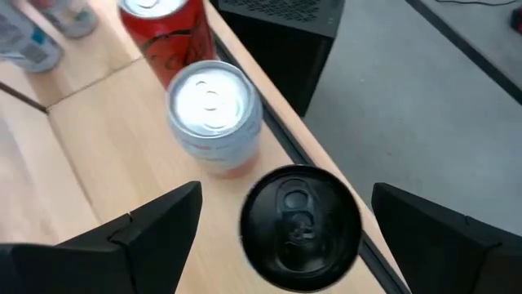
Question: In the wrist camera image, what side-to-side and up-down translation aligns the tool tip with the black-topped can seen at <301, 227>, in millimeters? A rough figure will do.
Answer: Right 6 mm and down 18 mm.

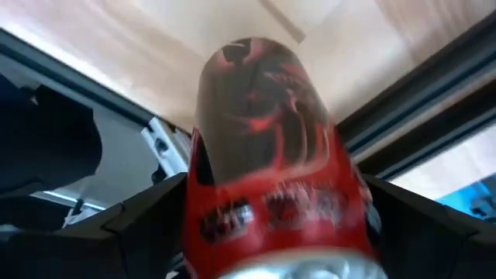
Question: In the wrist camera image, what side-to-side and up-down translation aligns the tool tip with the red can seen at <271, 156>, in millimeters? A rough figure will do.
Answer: Left 5 mm and up 26 mm.

